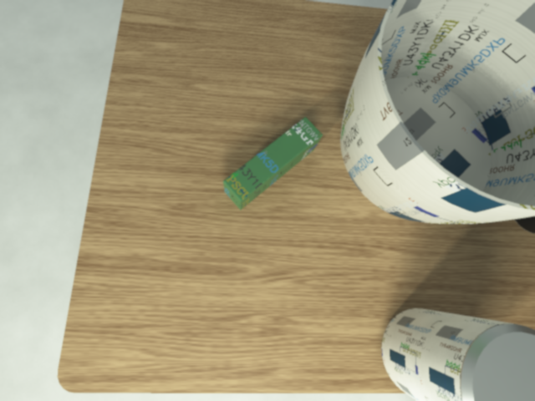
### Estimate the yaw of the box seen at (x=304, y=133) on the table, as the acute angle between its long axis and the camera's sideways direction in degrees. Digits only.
41

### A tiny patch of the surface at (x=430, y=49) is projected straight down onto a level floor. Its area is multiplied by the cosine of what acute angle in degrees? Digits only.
80

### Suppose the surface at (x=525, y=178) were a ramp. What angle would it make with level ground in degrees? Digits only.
81

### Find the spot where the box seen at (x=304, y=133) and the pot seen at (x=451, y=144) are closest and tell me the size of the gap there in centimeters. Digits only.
2

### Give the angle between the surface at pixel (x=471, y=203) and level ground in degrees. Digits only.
89

